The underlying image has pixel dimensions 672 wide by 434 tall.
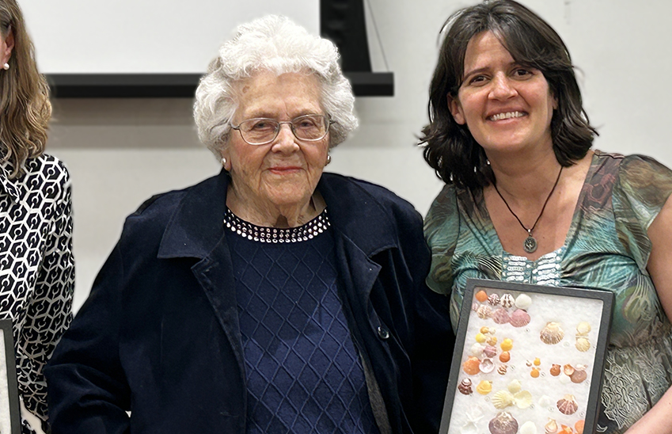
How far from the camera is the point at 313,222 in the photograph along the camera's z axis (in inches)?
80.3

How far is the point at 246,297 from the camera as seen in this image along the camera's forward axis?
1.91 metres

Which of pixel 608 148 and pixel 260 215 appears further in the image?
pixel 608 148

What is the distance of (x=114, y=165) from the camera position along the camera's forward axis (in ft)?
10.7

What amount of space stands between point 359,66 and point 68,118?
3.43 feet

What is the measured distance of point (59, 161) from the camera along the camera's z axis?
2064mm

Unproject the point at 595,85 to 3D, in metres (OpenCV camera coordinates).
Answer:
(0.97, -0.49, 3.52)

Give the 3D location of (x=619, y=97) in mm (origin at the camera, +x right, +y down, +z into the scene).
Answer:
(1059, -446, 3518)

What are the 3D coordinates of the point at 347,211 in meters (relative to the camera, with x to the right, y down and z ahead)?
(0.03, -0.01, 2.04)

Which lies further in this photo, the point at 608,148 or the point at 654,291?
the point at 608,148

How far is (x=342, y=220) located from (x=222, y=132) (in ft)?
1.06

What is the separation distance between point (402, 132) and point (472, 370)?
1.76m

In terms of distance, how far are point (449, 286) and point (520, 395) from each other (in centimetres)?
35

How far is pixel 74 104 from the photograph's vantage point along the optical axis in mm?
3218

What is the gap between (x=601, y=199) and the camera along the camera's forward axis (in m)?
1.88

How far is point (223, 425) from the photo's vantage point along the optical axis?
179 cm

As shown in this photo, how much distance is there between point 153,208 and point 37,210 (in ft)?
0.82

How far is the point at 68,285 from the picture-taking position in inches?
80.7

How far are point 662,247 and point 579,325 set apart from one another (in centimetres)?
24

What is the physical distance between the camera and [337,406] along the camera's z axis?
1845 millimetres
